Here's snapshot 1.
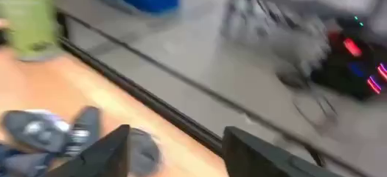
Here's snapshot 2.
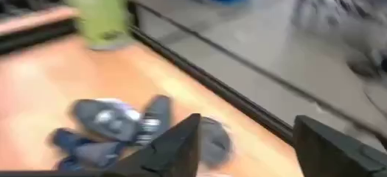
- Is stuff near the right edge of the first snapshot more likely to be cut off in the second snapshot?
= yes
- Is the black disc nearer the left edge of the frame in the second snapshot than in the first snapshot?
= no
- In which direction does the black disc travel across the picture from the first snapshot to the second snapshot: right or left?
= right
